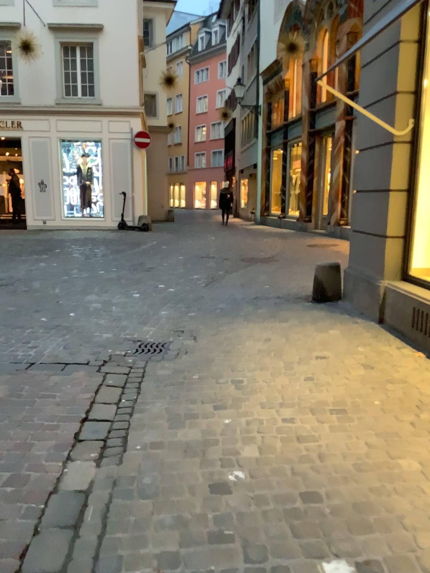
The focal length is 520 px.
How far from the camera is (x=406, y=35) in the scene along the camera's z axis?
14.6 ft

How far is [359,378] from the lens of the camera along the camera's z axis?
3.43 metres

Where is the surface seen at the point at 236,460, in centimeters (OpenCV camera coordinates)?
(10, 82, 245)

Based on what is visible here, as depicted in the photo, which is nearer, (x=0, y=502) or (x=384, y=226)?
(x=0, y=502)

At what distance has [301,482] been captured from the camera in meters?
2.23

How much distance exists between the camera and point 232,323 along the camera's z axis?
15.9 feet

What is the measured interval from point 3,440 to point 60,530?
2.74 ft

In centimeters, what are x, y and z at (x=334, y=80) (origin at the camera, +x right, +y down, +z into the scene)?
(88, -152, 387)

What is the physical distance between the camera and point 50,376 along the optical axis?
353 cm

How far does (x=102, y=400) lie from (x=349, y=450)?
4.87ft

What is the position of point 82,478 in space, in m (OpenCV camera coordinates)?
(-0.59, 0.85, 2.31)

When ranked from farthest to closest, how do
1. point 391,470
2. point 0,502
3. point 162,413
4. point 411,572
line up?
1. point 162,413
2. point 391,470
3. point 0,502
4. point 411,572

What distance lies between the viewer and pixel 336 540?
1.87 meters

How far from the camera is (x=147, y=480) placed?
2299 mm

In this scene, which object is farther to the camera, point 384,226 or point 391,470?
point 384,226

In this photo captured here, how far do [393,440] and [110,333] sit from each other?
8.83 ft

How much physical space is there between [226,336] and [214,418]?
159 cm

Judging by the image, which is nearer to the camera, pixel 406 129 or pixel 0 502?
pixel 0 502

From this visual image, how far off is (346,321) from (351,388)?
64.5 inches

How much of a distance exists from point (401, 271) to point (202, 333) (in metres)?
1.86

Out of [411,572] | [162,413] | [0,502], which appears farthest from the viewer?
[162,413]

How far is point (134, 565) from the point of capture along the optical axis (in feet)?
5.81

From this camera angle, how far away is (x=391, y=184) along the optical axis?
15.3 feet
